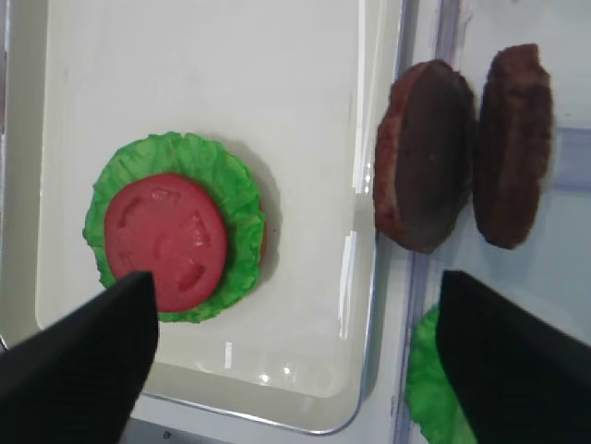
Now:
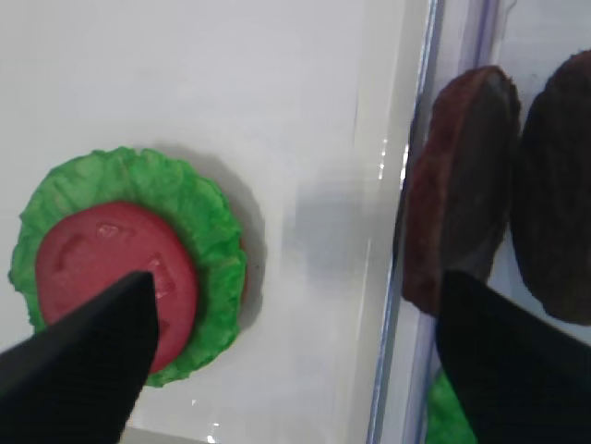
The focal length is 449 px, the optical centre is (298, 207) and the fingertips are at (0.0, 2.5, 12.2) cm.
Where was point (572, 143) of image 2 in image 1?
[498, 113]
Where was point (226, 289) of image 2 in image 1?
[249, 242]
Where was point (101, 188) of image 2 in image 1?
[154, 164]
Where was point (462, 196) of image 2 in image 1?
[414, 150]
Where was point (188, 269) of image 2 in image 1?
[220, 225]
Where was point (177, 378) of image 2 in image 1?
[211, 316]
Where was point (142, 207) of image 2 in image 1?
[185, 177]
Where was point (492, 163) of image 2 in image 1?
[446, 134]
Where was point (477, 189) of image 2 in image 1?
[432, 149]
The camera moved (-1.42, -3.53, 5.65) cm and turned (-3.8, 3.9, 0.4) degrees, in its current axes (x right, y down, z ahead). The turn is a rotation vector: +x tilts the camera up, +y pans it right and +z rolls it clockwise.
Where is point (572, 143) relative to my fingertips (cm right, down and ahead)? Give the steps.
Match in image 1: (498, 113)
Lens distortion: small
Without the rotation = (498, 113) rotated by (3.8, -3.9, -0.4) degrees = (465, 83)
Parallax in x = 465 - 572 = -107 px
Pixels from centre = 465 - 298 = 167 px
Depth = (focal length · move right - pixels from centre · move ahead) / parallax = (449 · (-1.42) - 167 · 5.65) / (-107) = (-637.58 - 943.55) / (-107) = -1581.13 / (-107) = 14.8 cm
Right of the camera = (x - centre x) · depth / focal length = (572 - 298) · 14.8 / 449 = 9.0 cm
Down from the camera = (y - centre y) · depth / focal length = (143 - 207) · 14.8 / 449 = -2.1 cm
From the fingertips = (right, down, depth) - fingertips = (9.0, -2.1, 14.8) - (0.0, 2.5, 12.2) = (9.0, -4.6, 2.6) cm
Would closing now pinch that exact spot? no
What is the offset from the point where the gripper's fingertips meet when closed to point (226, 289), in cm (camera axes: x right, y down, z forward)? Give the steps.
Match in image 1: (249, 242)
Lens distortion: small
Without the rotation = (249, 242) rotated by (3.8, -3.9, -0.4) degrees = (218, 213)
Parallax in y = 213 - 289 = -76 px
Pixels from centre = 213 - 207 = 6 px
Depth = (focal length · move down - pixels from centre · move ahead) / parallax = (449 · (-3.53) - 6 · 5.65) / (-76) = (-1584.97 - 33.9) / (-76) = -1618.87 / (-76) = 21.3 cm
Right of the camera = (x - centre x) · depth / focal length = (226 - 298) · 21.3 / 449 = -3.4 cm
Down from the camera = (y - centre y) · depth / focal length = (289 - 207) · 21.3 / 449 = 3.9 cm
From the fingertips = (right, down, depth) - fingertips = (-3.4, 3.9, 21.3) - (0.0, 2.5, 12.2) = (-3.4, 1.4, 9.1) cm
Would closing now pinch that exact spot? no
